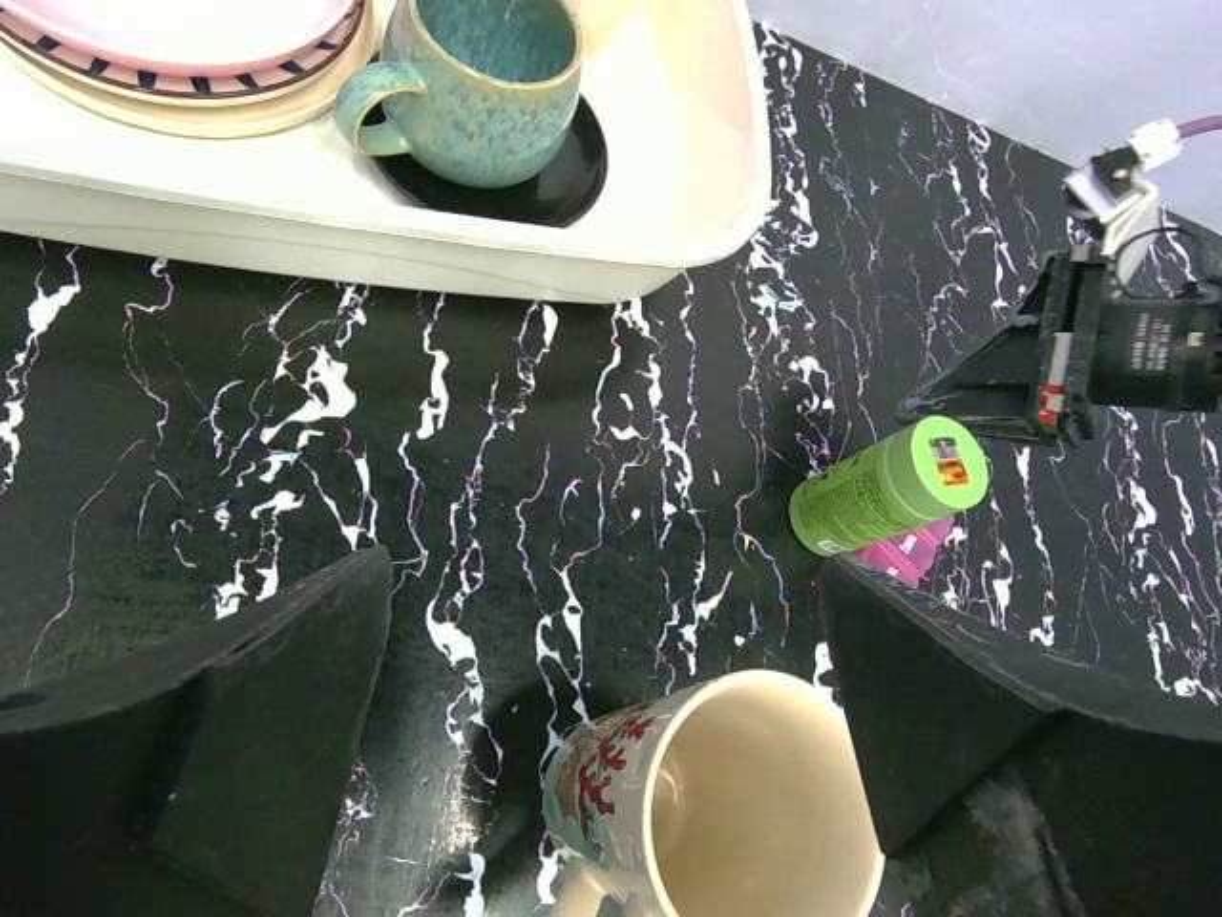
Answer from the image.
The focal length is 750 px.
Sanity check: how long is the lime-green bottle @ <913, 478> really in cm? A rough figure will do.
11 cm
To pick up the lime-green bottle @ <913, 478>, how wide is it across in cm? A rough figure will do.
5 cm
What is the distance between the camera and the beige mug @ <711, 801> in cm? A rough figure will do.
33 cm
How far is the lime-green bottle @ <913, 478> from me, looking through this camera in cm? A rough figure will do.
36 cm
